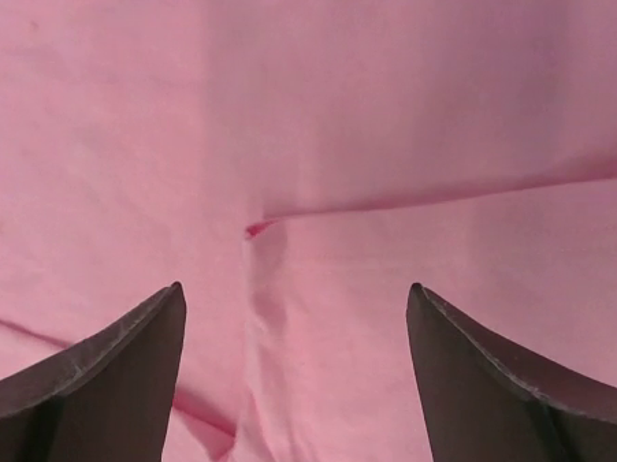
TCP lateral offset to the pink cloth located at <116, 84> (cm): left: 7.5
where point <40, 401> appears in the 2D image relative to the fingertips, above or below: below
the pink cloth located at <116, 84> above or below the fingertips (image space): above
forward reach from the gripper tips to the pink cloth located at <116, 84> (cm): 11.0
